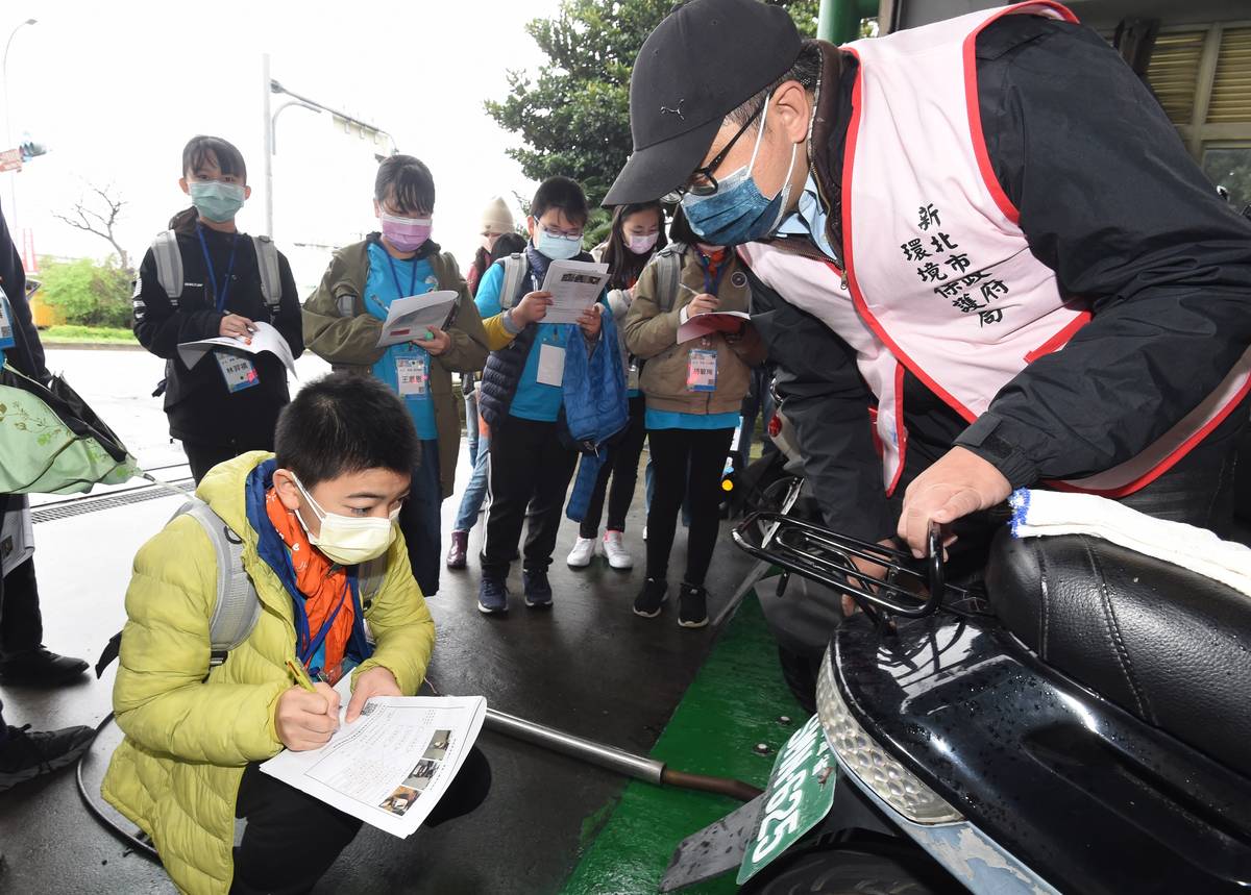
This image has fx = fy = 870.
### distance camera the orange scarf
110.7 cm.

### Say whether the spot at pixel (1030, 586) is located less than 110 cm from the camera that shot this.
Yes.

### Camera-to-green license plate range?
80.8 cm.

